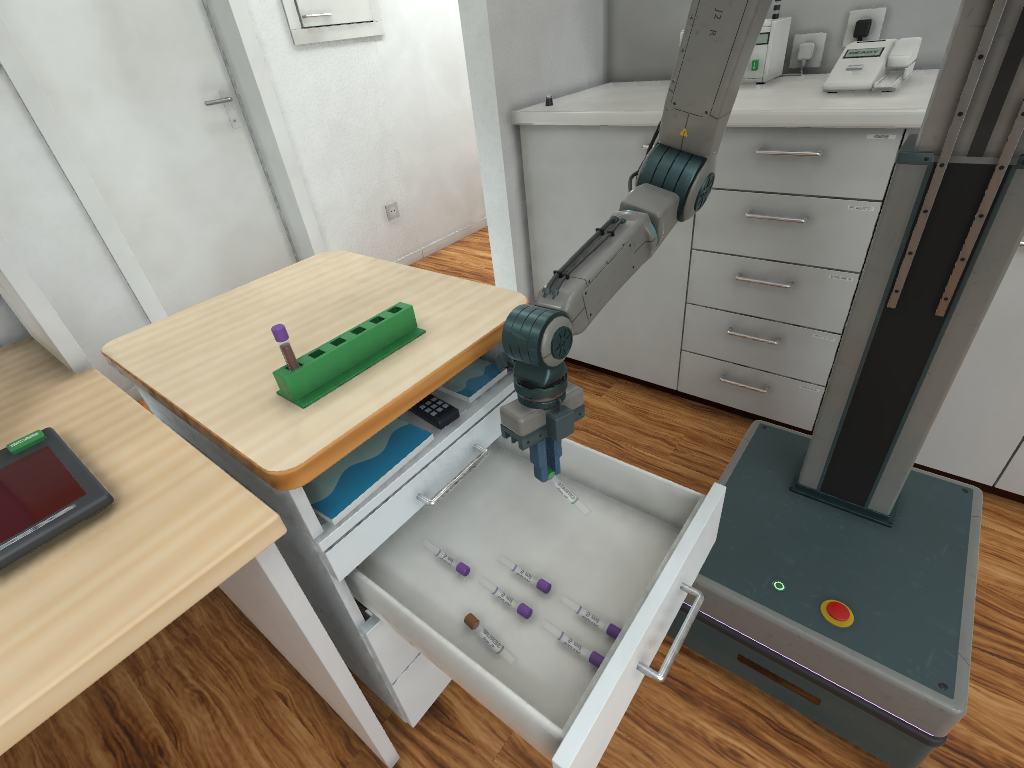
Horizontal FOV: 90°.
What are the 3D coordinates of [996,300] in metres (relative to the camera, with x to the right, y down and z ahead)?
(1.017, -0.175, 1.071)

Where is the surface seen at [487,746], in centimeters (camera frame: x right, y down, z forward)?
(-4.7, 69.0, 97.1)

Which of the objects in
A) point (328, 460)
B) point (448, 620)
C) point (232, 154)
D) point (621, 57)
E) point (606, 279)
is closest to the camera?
point (328, 460)

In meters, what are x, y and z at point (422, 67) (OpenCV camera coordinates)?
(-0.483, -1.707, 2.751)

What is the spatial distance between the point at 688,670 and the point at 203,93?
2698mm

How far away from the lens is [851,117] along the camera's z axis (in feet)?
3.42

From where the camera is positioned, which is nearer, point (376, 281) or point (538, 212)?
point (376, 281)

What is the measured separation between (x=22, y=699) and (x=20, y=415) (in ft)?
1.60

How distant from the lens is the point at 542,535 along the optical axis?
83.7 centimetres

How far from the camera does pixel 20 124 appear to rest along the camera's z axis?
1637mm

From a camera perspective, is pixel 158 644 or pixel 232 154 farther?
pixel 232 154

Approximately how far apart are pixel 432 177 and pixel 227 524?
9.437 ft

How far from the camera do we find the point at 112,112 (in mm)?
1940

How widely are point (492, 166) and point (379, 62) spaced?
145.0 centimetres

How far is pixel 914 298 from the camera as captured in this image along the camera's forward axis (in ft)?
2.51

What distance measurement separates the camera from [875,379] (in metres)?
0.86

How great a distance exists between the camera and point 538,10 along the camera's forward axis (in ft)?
4.92

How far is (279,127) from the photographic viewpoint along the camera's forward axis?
7.384ft

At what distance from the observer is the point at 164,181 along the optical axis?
6.999ft

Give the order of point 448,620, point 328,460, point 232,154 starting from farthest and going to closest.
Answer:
point 232,154
point 448,620
point 328,460

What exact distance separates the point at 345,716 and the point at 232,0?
2.47m

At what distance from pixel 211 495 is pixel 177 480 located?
5.8 cm

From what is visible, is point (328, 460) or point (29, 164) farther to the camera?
point (29, 164)
